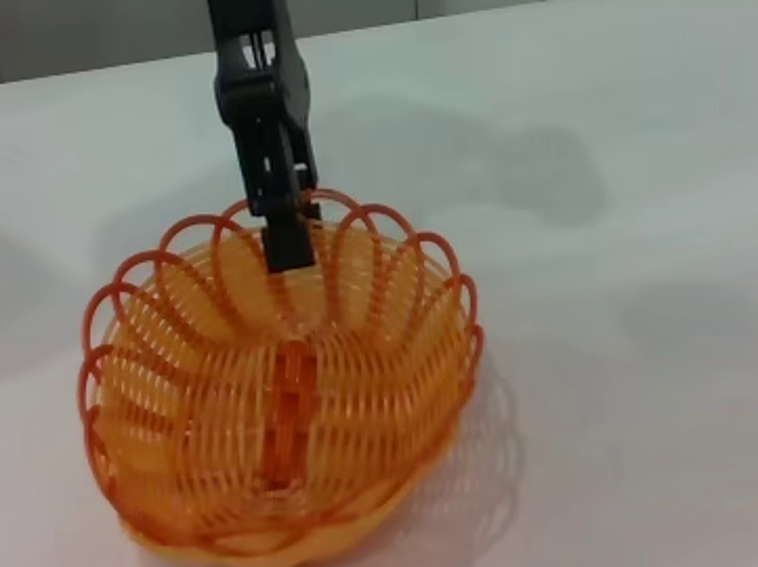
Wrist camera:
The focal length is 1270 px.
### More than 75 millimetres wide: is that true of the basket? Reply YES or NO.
YES.

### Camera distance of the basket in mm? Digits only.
467

